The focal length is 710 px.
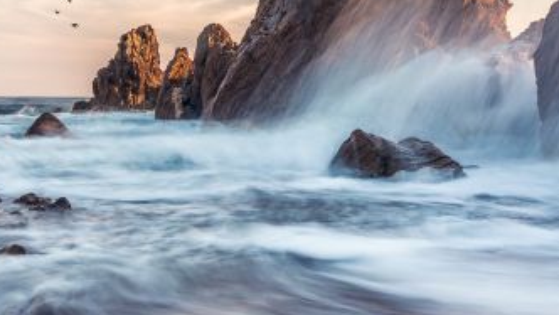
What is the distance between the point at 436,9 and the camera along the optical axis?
30221mm

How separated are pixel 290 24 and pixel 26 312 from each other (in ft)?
83.0

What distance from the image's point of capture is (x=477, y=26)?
31.8m

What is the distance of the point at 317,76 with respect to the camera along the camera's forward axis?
29655mm

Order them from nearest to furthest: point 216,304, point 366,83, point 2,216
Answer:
point 216,304 < point 2,216 < point 366,83

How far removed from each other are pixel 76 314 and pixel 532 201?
955 centimetres

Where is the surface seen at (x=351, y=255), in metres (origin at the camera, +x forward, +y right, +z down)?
(8.49, 0.85, 1.16)

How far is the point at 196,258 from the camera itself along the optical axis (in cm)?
759

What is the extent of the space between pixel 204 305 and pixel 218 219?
4759mm

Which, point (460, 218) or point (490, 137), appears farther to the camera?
point (490, 137)

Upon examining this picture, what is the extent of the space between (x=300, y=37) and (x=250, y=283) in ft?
77.8

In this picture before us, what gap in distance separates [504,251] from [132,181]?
31.9 feet

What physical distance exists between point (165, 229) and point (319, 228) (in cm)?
220

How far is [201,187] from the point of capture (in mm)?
15219

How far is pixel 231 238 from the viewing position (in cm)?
904

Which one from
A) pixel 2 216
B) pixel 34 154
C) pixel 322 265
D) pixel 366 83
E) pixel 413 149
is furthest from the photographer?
pixel 366 83

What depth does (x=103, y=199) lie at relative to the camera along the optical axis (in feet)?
42.2

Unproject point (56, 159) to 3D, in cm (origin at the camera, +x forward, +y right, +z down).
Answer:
(1918, -605, 3)

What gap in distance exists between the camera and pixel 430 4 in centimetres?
3004

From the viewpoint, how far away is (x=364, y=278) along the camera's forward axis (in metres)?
7.41

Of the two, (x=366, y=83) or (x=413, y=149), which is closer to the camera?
(x=413, y=149)

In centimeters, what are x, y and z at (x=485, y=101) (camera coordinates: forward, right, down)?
(2471, 720, -196)

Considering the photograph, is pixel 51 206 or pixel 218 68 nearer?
pixel 51 206
